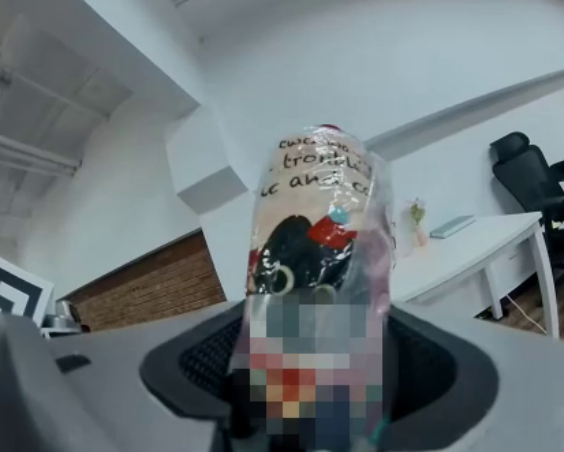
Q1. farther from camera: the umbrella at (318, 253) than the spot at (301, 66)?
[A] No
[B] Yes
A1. A

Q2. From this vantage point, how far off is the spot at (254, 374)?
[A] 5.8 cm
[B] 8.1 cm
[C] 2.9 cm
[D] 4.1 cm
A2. B

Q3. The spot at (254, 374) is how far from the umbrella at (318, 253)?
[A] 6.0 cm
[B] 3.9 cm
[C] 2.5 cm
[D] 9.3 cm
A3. A

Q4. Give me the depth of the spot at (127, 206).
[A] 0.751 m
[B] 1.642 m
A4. B

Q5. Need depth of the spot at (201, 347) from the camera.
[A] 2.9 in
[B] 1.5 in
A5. A

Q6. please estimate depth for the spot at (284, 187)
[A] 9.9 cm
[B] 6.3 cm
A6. A

